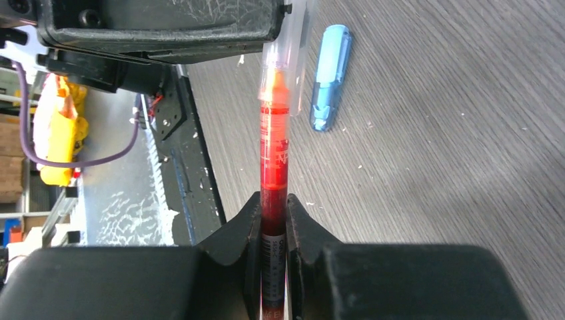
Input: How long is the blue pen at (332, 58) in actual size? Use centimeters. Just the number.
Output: 8.8
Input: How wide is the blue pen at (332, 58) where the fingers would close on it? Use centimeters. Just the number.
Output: 2.3
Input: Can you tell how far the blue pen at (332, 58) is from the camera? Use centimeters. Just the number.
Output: 23.6
